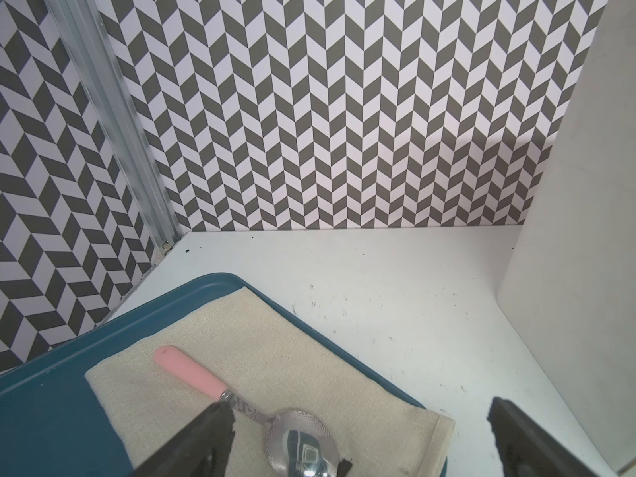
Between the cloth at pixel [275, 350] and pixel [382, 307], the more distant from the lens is pixel [382, 307].
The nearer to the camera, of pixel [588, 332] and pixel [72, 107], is pixel [588, 332].
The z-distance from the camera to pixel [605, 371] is 15.9 cm.
